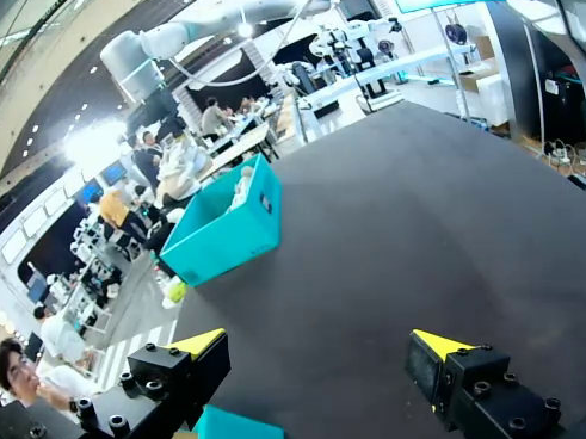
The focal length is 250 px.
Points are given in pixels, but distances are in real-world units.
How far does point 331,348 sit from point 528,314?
28.3cm

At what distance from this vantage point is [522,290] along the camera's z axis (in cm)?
22.1

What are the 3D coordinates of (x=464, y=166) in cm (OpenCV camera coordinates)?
(38.3, -12.9, 46.7)

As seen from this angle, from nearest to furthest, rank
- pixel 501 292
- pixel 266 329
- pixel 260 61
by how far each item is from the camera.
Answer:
pixel 501 292
pixel 266 329
pixel 260 61

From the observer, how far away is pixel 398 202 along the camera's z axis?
499 mm

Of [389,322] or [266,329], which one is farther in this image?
[266,329]

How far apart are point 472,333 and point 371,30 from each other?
333.7 cm

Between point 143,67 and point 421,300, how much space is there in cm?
73.5

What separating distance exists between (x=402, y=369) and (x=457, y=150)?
21.04 inches

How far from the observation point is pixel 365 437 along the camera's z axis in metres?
0.203

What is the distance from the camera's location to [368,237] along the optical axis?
466mm

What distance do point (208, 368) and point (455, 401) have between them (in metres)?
0.091

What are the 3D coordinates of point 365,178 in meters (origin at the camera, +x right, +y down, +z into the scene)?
(0.189, -0.110, 0.639)

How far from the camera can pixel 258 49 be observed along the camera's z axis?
5.810 metres

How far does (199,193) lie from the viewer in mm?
918

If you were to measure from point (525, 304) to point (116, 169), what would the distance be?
707.5 cm

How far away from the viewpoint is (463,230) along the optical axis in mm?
352

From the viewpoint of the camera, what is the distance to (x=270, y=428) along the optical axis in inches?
9.49

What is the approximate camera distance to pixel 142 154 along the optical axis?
3.229 metres

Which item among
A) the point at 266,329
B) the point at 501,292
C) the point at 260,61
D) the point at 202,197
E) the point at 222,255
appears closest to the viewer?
the point at 501,292

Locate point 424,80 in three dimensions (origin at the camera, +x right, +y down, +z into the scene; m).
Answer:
(2.342, -2.666, 3.730)

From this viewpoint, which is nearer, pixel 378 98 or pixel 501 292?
pixel 501 292

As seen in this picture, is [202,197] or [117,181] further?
[117,181]
